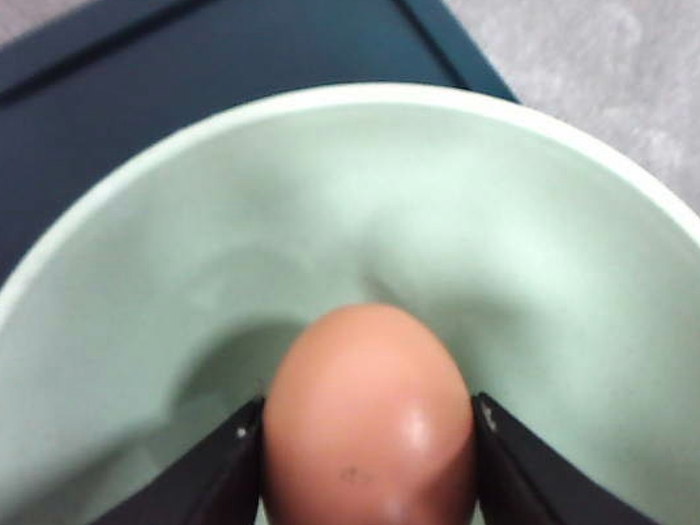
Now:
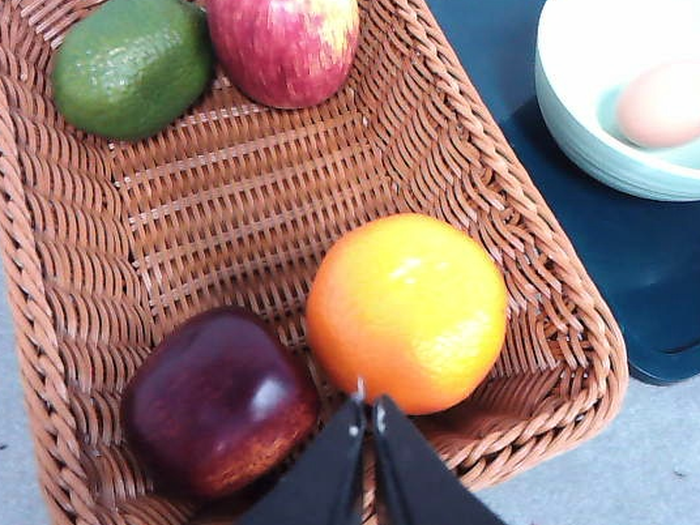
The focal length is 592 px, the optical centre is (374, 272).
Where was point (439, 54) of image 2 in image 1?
out of view
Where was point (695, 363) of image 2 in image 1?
out of view
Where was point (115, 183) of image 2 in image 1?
out of view
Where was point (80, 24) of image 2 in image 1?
out of view
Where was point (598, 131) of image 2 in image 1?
out of view
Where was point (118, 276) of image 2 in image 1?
out of view
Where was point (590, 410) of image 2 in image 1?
out of view
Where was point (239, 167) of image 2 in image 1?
out of view
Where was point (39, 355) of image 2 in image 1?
out of view
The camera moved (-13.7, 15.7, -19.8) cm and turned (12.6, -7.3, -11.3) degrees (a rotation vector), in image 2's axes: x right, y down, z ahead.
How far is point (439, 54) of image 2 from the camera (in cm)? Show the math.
Same point in image 1: out of view, so can't triangulate
Depth by eye ≈ 26.8 cm
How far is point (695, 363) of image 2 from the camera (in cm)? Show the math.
Same point in image 1: out of view, so can't triangulate
Depth by eye ≈ 27.2 cm
